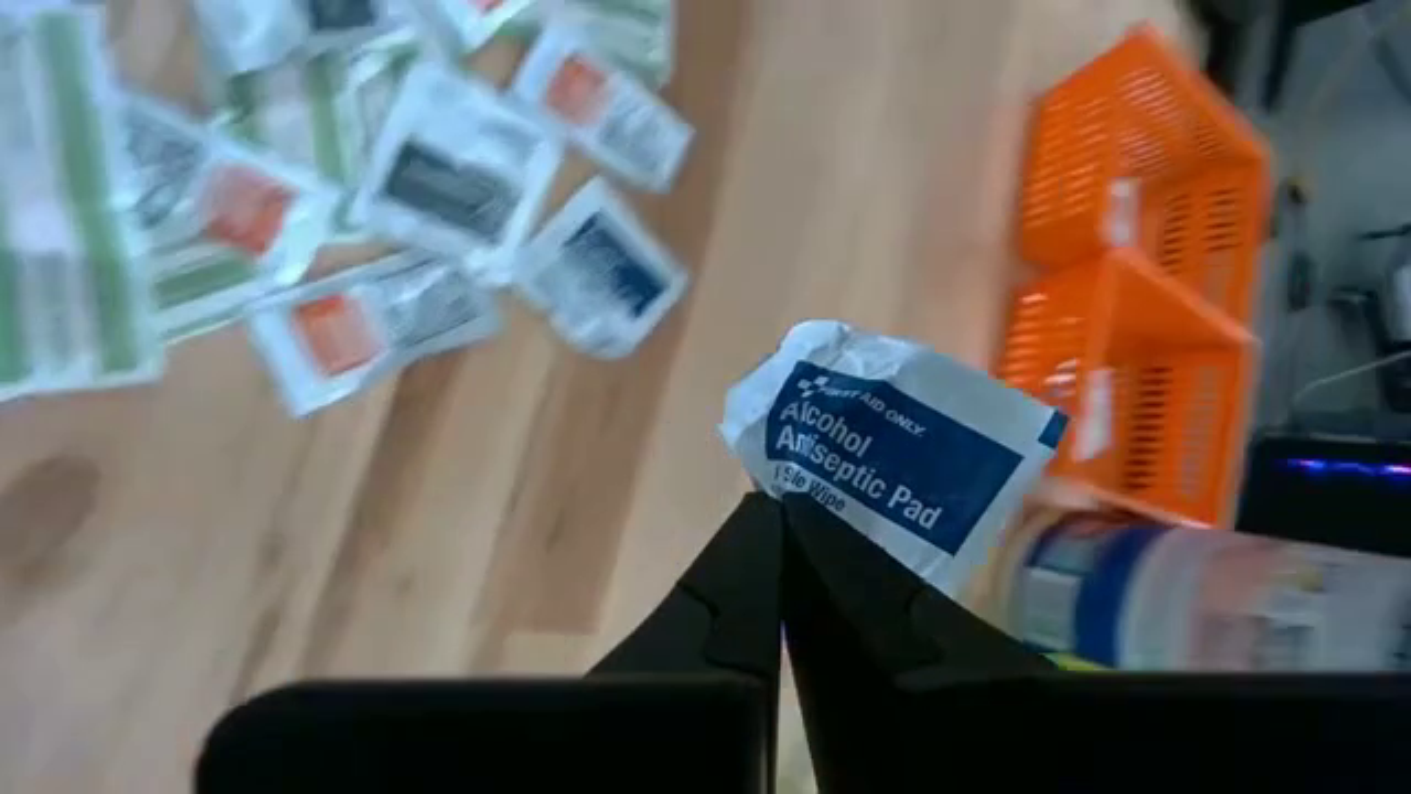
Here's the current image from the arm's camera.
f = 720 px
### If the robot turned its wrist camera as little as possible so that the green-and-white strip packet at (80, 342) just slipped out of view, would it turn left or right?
right

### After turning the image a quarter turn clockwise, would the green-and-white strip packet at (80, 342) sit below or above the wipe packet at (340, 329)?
above

